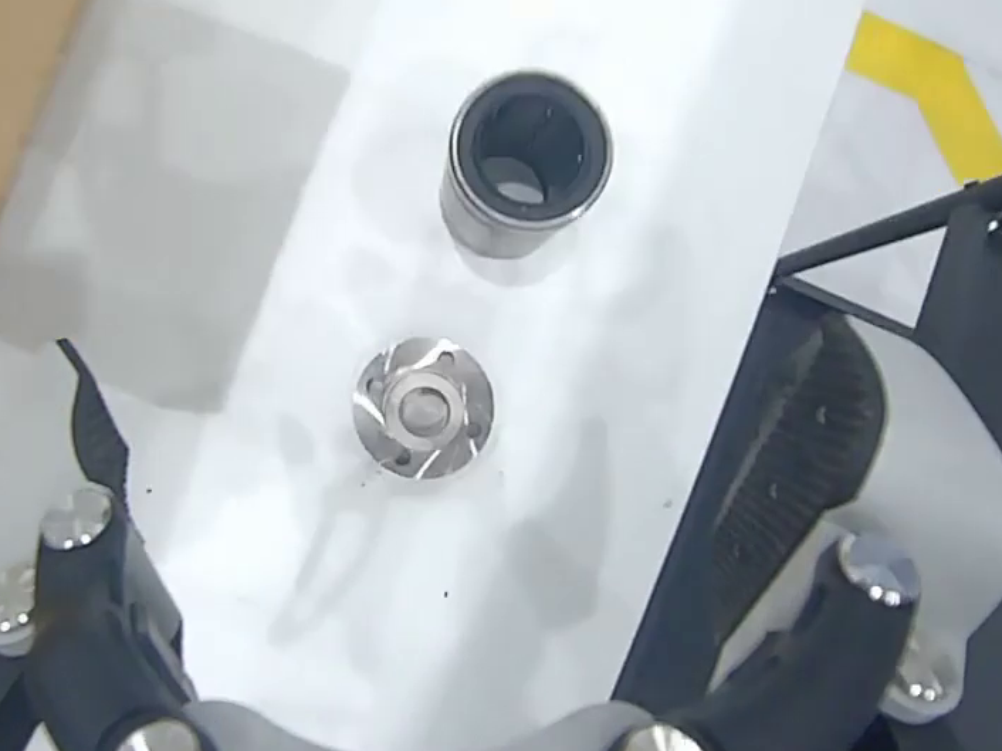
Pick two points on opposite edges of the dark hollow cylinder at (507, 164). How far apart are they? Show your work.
True span ≈ 5.0 cm
Opposite edges: (448, 156), (607, 178)
Apparent span = √((607 − 448)² + (178 − 156)²) = 161 px
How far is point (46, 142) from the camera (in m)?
0.277
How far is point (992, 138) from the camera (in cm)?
96.3
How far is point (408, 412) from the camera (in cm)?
27.3
